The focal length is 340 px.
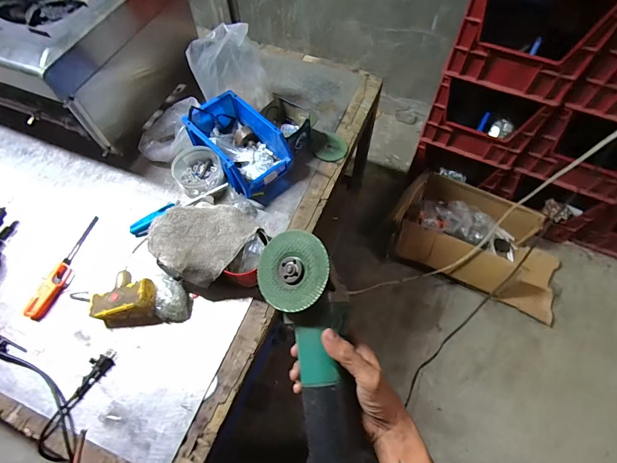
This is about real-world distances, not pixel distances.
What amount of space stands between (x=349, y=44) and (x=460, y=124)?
80.6 cm

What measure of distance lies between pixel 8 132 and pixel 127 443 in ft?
2.904

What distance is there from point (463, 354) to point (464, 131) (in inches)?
34.34

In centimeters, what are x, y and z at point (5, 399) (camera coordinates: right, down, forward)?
(-57.2, 31.8, 65.0)

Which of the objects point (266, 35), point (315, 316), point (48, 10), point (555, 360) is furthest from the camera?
point (266, 35)

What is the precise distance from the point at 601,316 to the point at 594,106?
0.868m

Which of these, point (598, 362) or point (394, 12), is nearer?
point (598, 362)

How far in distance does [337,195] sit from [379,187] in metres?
0.291

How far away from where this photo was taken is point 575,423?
1231 mm

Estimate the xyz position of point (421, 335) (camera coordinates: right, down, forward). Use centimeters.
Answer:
(45.5, 41.8, 137.9)

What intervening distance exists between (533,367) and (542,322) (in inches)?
7.37

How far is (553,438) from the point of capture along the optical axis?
122.2cm

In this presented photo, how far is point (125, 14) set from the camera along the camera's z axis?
0.805 metres

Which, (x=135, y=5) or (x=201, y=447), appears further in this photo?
(x=135, y=5)

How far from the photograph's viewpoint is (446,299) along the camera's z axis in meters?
1.456

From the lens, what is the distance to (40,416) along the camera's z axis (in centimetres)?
62.5

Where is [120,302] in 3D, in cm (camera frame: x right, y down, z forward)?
(-38.0, 14.3, 69.6)

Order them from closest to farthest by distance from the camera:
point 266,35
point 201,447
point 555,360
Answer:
point 201,447
point 555,360
point 266,35

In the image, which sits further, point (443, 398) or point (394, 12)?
point (394, 12)

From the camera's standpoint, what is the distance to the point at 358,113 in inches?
38.96

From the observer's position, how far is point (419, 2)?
1492 mm

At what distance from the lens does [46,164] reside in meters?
0.919

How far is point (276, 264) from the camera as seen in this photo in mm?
394
